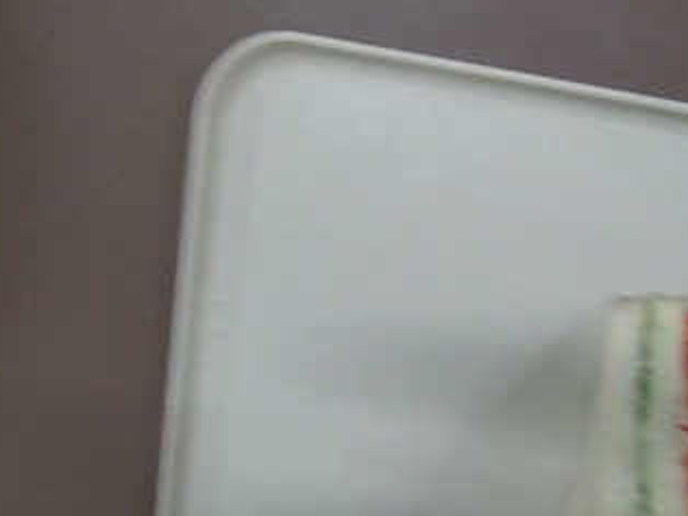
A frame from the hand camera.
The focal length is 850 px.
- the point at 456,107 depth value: 31 cm.
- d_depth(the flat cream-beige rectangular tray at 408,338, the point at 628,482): 9 cm.
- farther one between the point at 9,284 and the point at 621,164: The point at 9,284.
